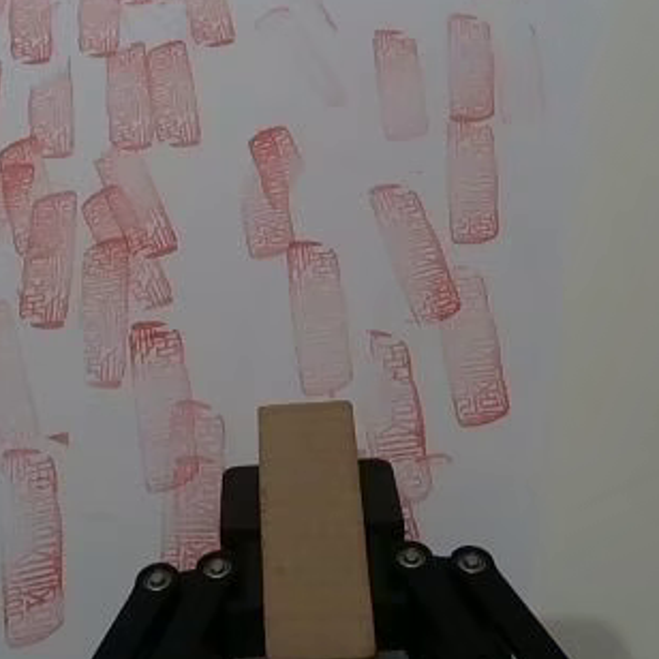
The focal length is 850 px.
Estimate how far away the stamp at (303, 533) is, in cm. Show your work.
Actual size ≈ 1.8 cm
Edge pixels: (262, 536), (364, 529)
Size in the image = sqrt((364 - 262)^2 + (536 - 529)^2) = 102 px
Distance from the camera = focal length * actual size / size in the image = 850 * 1.8 / 102 = 15.0 cm
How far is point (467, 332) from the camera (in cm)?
18.0
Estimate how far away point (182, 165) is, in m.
0.204
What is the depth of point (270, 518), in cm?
14.8
